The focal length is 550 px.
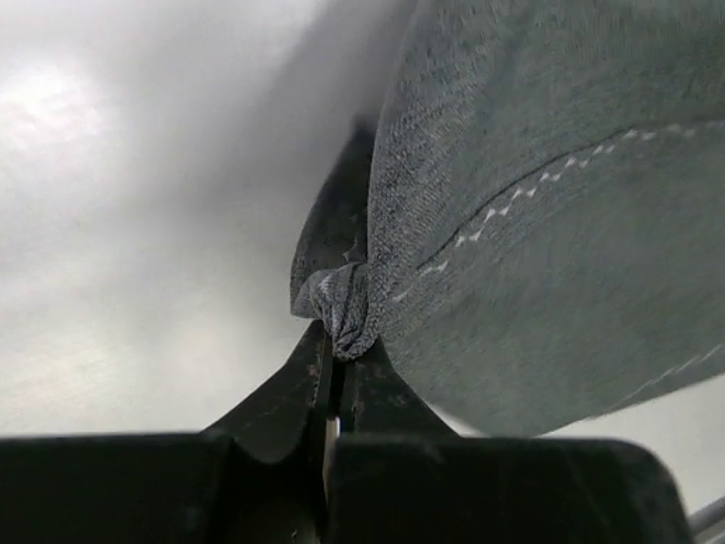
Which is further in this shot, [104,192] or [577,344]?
[577,344]

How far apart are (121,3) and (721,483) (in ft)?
1.681

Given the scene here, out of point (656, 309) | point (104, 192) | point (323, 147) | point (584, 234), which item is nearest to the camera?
point (104, 192)

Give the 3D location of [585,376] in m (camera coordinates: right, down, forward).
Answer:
(0.127, 0.059, 0.305)

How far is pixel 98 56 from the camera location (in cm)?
20.3

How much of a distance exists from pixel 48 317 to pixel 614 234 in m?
0.273

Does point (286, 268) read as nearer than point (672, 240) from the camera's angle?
Yes

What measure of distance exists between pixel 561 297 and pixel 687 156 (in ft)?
0.334

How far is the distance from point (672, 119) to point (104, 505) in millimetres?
311

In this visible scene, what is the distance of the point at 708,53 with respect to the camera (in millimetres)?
259

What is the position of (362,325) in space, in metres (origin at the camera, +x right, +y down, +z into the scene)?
(0.000, 0.012, 0.124)

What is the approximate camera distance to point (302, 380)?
97 mm

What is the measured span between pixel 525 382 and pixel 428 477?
0.276 m

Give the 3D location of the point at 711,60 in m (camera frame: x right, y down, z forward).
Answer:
(0.173, -0.104, 0.261)

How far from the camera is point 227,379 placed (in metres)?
0.257

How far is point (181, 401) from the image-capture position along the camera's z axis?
0.252 m

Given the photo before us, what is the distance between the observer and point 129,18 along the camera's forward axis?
203 mm

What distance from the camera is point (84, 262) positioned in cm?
22.1

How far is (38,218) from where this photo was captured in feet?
0.690

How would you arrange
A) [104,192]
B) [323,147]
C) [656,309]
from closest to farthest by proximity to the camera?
[104,192] → [323,147] → [656,309]

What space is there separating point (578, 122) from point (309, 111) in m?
0.126

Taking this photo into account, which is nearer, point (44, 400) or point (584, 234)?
point (44, 400)

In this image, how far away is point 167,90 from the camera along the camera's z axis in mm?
214
